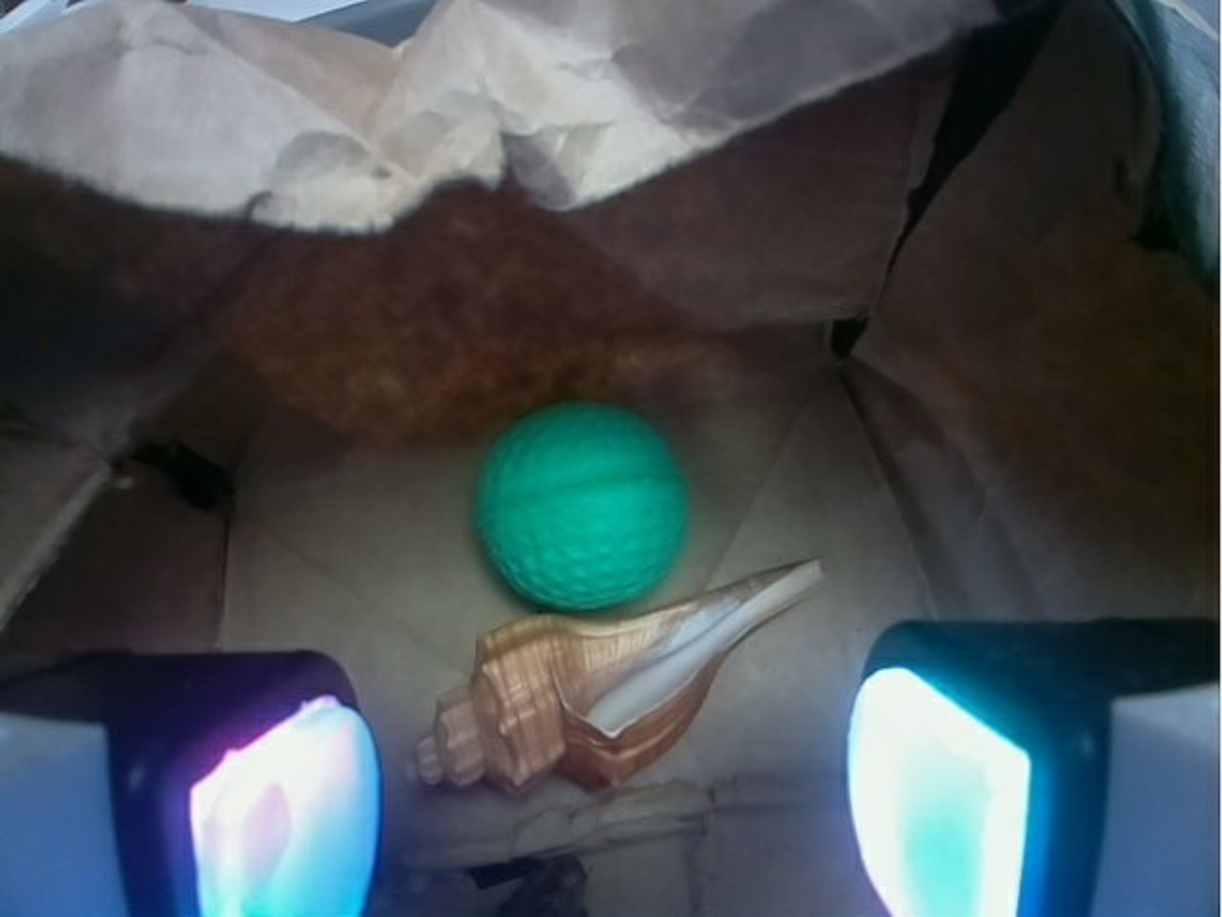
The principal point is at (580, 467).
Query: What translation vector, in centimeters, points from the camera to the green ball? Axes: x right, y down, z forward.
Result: (0.0, 0.6, 10.8)
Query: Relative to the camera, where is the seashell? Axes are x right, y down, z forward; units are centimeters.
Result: (0.5, 3.8, 10.5)
